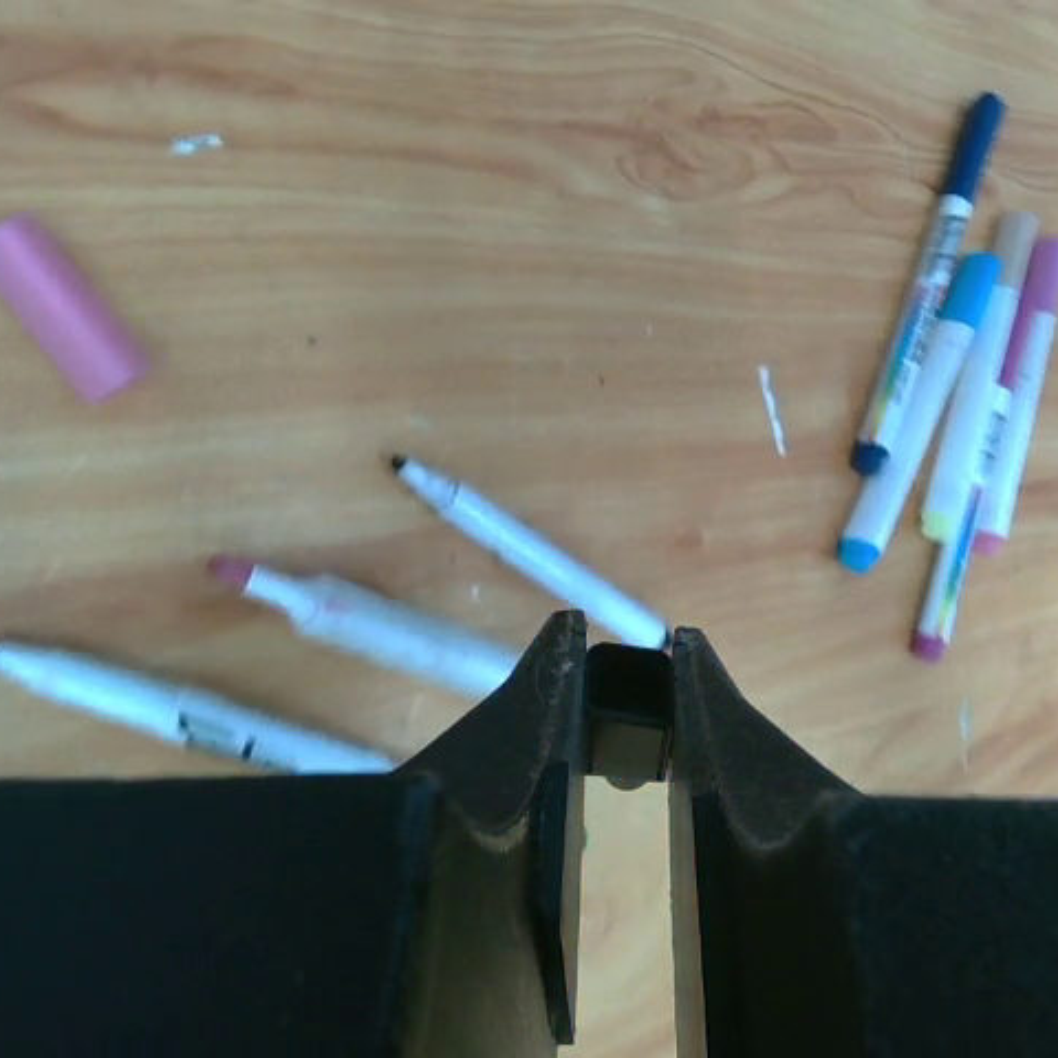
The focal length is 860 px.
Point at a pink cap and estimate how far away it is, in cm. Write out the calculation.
Pixel: (16, 254)
Opposite edges: (29, 329), (89, 281)
Size in pixels = √((89 − 29)² + (329 − 281)²) = 77 px
Real size ≈ 1.3 cm
Distance = focal length × real size / size in pixels = 860 × 1.3 / 77 = 14.5 cm
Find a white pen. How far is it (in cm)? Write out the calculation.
Pixel: (184, 715)
Opposite edges: (175, 744), (193, 689)
Size in pixels = √((193 − 175)² + (744 − 689)²) = 58 px
Real size ≈ 1.0 cm
Distance = focal length × real size / size in pixels = 860 × 1.0 / 58 = 14.8 cm
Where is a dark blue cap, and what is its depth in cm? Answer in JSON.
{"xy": [986, 111], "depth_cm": 28.9}
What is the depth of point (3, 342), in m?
0.15
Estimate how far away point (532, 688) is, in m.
0.11
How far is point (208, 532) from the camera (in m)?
0.17
